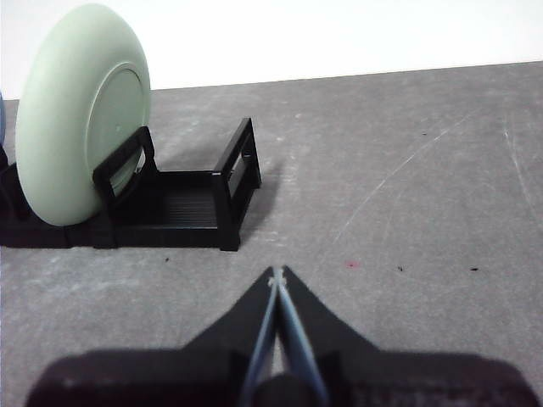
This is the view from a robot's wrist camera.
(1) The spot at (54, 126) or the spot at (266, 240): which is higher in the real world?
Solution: spot at (54, 126)
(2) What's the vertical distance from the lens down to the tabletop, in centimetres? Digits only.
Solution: 21.6
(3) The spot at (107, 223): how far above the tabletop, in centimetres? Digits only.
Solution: 2.7
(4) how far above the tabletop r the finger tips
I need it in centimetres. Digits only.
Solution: 12.1
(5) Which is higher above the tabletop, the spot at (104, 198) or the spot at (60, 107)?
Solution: spot at (60, 107)
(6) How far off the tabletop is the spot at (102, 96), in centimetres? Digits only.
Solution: 13.3
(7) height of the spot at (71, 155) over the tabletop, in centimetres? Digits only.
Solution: 10.3
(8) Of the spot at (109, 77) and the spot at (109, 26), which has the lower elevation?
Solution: spot at (109, 77)
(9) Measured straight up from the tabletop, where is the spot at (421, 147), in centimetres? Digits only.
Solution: 0.0
